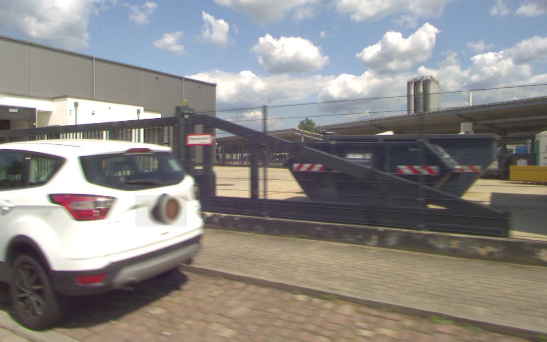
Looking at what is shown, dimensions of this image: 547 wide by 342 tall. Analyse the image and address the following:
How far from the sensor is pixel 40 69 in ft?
104

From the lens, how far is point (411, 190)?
5988 millimetres

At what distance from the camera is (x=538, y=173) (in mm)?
17401

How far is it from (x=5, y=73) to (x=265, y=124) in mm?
31541

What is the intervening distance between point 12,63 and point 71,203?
33858mm

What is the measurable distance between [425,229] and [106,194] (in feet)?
14.7

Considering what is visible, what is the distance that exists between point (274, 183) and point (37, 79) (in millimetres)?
26141

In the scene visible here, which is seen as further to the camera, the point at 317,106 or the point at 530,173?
the point at 530,173

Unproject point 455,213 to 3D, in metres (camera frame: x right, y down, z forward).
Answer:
(2.57, 0.58, 5.84)

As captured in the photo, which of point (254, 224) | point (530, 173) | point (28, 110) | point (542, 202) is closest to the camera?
point (254, 224)

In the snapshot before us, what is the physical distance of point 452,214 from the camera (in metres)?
5.82

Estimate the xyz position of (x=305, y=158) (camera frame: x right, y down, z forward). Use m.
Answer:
(0.53, -0.20, 6.73)

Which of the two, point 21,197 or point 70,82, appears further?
point 70,82

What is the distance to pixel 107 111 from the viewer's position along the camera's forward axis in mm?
31427

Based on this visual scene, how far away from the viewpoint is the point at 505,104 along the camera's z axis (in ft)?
71.7

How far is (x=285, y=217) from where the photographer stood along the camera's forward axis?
6.90m

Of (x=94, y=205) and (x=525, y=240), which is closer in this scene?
(x=94, y=205)

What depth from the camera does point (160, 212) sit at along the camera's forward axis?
150 inches

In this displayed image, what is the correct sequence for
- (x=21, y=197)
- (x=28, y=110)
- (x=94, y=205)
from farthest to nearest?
(x=28, y=110), (x=21, y=197), (x=94, y=205)

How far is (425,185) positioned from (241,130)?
3.31 metres

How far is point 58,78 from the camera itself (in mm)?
33029

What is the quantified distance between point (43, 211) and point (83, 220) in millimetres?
401

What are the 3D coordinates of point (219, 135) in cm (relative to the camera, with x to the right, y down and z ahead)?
(-101, -63, 724)
